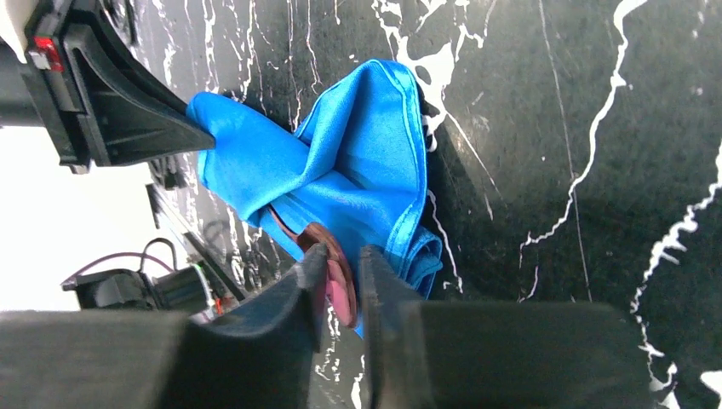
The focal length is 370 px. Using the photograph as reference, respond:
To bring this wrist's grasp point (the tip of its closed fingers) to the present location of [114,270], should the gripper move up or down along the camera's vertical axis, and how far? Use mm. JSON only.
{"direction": "down", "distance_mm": 54}

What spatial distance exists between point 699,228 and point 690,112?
28 millimetres

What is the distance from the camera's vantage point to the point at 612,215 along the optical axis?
4.05 inches

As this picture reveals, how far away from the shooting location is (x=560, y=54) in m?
0.10

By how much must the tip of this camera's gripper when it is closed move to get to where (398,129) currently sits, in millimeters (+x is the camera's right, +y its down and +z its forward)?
(23, -50, 2)

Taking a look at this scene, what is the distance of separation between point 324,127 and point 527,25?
0.286ft

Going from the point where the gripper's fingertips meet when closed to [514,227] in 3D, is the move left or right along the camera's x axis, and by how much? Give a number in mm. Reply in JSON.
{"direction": "right", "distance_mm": 61}

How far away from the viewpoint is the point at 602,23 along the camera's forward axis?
0.09m

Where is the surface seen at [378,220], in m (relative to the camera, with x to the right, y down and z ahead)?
(0.007, 0.005, 0.149)

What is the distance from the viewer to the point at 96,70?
0.23m

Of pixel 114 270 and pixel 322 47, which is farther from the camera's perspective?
pixel 114 270

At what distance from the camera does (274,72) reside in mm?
222

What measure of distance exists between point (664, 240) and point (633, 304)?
22 millimetres

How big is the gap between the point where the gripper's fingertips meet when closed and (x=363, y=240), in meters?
0.01

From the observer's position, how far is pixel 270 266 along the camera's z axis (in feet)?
1.04

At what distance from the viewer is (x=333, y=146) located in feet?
0.55

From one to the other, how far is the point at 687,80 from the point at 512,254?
0.226ft

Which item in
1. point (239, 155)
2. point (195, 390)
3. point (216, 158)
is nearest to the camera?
point (195, 390)

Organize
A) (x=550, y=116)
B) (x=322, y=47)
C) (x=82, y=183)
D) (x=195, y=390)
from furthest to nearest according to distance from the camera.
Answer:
(x=82, y=183) > (x=322, y=47) > (x=550, y=116) > (x=195, y=390)

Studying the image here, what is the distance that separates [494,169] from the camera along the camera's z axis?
0.13 meters

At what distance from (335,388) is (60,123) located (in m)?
0.27

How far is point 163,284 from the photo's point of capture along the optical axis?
44.8 cm

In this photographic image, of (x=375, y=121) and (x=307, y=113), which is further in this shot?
(x=307, y=113)

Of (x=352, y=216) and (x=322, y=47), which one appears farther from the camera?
(x=322, y=47)

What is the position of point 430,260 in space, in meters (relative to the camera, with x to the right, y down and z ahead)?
(0.027, 0.021, 0.148)

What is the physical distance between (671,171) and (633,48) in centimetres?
3.2

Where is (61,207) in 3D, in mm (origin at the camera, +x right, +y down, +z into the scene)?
(-483, -1, 588)
